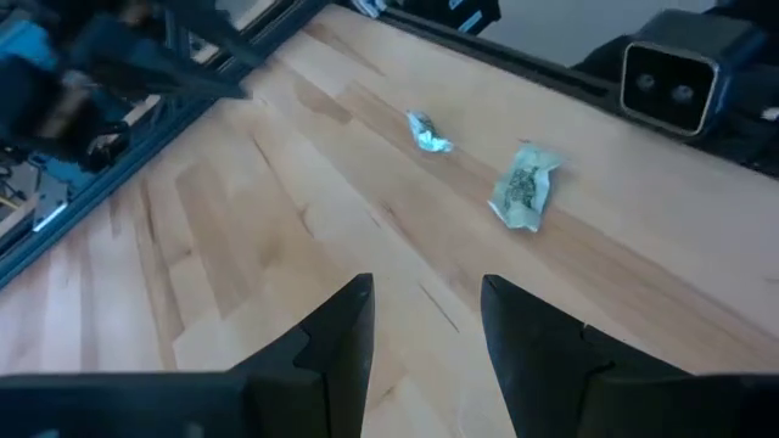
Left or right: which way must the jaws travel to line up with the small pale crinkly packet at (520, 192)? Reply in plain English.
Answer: To reach the small pale crinkly packet at (520, 192), the hand has to go right.
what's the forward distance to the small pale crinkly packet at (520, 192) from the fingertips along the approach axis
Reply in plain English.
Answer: The remaining forward travel before the fingers are even with the small pale crinkly packet at (520, 192) is 0.118 meters.
